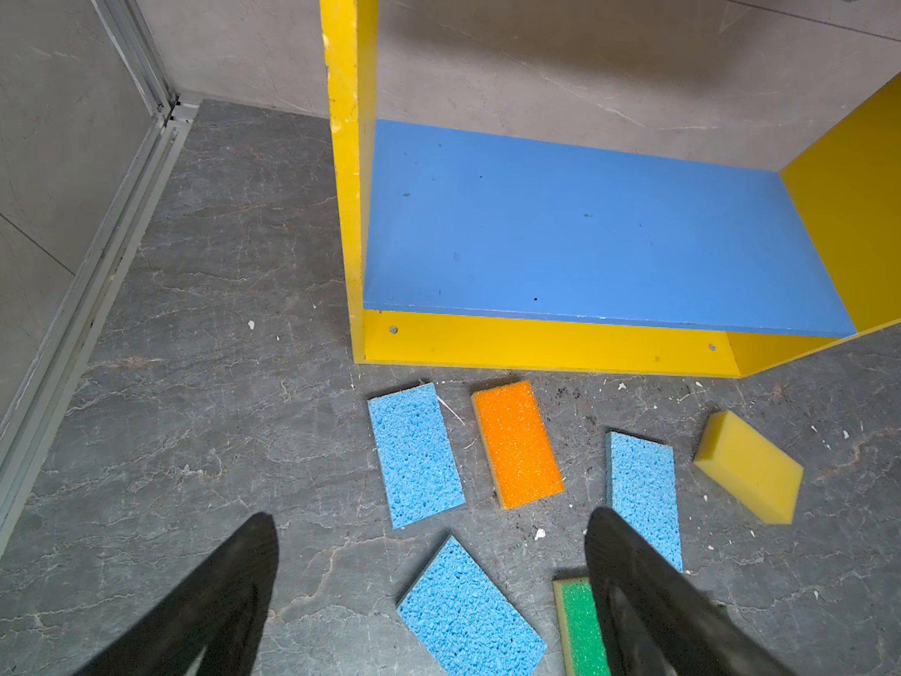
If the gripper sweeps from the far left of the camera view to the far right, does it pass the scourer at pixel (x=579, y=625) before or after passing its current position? After.
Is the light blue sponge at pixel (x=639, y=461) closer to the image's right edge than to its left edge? Yes.
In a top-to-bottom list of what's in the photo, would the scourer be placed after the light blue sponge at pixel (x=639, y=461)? Yes.
